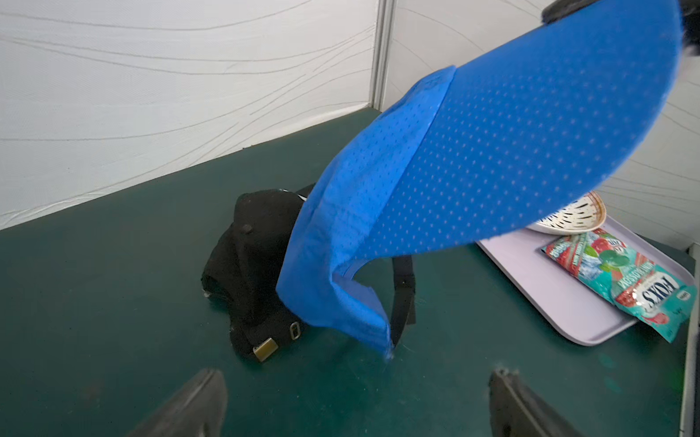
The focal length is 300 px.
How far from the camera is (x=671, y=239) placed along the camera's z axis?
1.705 ft

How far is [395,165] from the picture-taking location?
0.458 feet

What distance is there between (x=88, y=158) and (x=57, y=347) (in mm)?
275

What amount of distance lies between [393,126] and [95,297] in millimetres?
393

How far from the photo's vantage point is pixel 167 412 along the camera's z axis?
0.243 ft

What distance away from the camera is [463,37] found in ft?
2.06

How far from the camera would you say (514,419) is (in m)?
0.08

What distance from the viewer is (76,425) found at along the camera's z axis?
26.0 centimetres

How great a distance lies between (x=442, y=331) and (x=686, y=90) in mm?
512

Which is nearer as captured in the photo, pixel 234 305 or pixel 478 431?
pixel 478 431

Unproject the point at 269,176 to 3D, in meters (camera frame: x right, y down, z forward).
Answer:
(-0.145, -0.072, 0.543)

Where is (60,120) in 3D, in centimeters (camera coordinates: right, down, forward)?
(-39.6, -12.6, 41.6)

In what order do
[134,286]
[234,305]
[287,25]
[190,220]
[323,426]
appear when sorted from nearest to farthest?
[323,426] → [234,305] → [134,286] → [190,220] → [287,25]

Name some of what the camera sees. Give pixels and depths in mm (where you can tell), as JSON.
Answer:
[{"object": "crown", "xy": [339, 261], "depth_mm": 145}, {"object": "brim", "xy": [533, 122]}]

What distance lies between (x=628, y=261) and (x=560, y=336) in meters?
0.17

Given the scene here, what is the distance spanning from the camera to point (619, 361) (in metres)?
0.34

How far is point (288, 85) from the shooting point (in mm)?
640

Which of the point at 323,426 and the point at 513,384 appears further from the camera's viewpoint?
the point at 323,426
